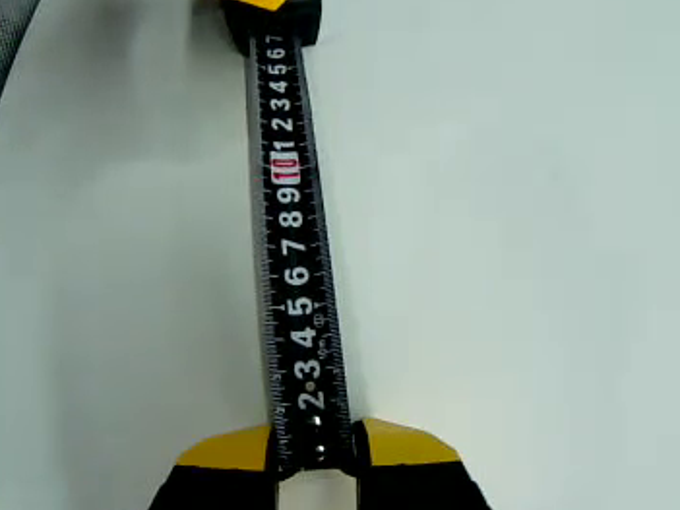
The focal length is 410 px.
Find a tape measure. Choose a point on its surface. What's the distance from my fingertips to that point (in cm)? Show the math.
Where the fingertips would meet: at (334, 418), depth ~ 12.5 cm
Tape measure: at (301, 328), depth ~ 12.2 cm
Ahead = object depth - fingertip depth = 12.2 - 12.5 = -0.3 cm
Right of the fingertips ~ -1.0 cm
Down from the fingertips ~ -3.2 cm
Total distance = sqrt(ahead**2 + right**2 + down**2) = sqrt((-0.3)**2 + (-1.0)**2 + (-3.2)**2) = 3.4 cm
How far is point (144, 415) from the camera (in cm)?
12.8
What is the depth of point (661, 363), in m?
0.122
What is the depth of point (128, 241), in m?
0.151
